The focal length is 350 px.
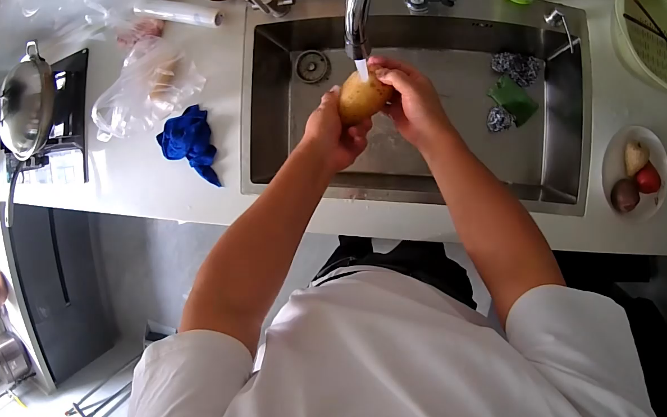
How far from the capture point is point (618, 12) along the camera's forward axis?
0.38 meters

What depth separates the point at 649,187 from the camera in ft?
1.55

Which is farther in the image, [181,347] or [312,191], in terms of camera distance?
[312,191]

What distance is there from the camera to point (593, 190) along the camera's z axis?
55.1cm

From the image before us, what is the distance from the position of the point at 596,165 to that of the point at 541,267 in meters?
0.41

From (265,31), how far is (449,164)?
23.10 inches

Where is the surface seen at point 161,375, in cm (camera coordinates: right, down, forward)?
(-16.2, 15.5, 26.6)

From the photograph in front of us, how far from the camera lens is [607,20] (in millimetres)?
470

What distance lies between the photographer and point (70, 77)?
0.78 meters

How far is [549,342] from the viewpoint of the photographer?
235mm

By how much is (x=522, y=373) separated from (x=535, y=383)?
1.4cm

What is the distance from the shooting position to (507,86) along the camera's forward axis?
0.74 metres

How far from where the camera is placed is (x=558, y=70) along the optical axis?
66.7cm

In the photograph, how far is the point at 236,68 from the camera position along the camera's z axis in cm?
69.0

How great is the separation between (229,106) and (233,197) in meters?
0.20

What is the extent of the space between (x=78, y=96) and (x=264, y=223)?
90.8 centimetres

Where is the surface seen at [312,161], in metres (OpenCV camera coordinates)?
(-0.028, -0.063, 0.457)

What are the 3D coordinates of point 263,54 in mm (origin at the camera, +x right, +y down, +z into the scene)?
(-191, -418, 859)

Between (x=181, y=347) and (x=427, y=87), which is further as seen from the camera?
(x=427, y=87)

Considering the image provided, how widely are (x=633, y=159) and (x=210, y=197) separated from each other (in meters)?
0.92
